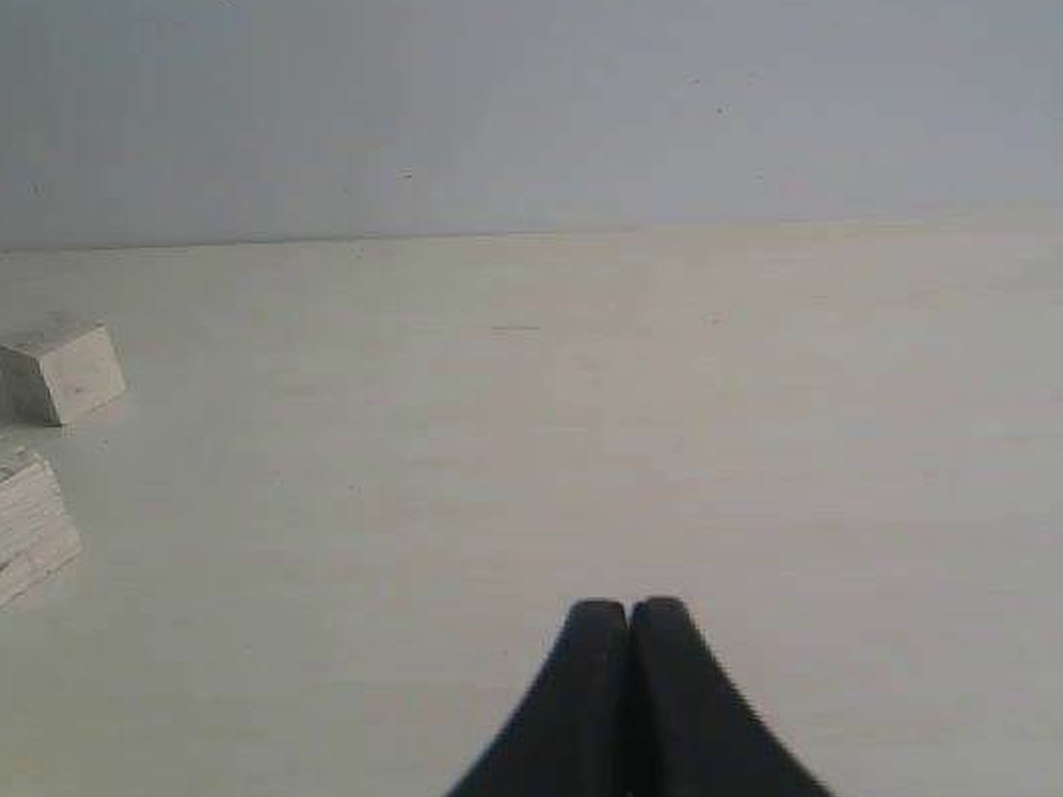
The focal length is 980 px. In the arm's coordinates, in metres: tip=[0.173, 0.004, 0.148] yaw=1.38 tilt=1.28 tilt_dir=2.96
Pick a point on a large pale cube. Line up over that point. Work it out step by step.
Large pale cube: at (26, 526)
Spot straight below the gripper: below the picture
Gap right in the picture ≈ -0.236 m
Gap up in the picture ≈ 0.208 m
Picture right, in the arm's axes = (cos(yaw), sin(yaw)) = (cos(1.38), sin(1.38)) = (0.190, 0.982)
Picture up, in the arm's axes = (-sin(yaw), cos(yaw)) = (-0.982, 0.190)
Move = gap right * picture right + gap up * picture up = -0.236 * (0.190, 0.982) + 0.208 * (-0.982, 0.190) = (-0.249, -0.192) m
New position = tip + move = (0.173, 0.004) + (-0.249, -0.192) = (-0.076, -0.188) m
Distance to move = sqrt((-0.249)^2 + (-0.192)^2) = 0.314 m
Lined up before moving (within 0.02 m)? 0.314 >= 0.02, so no
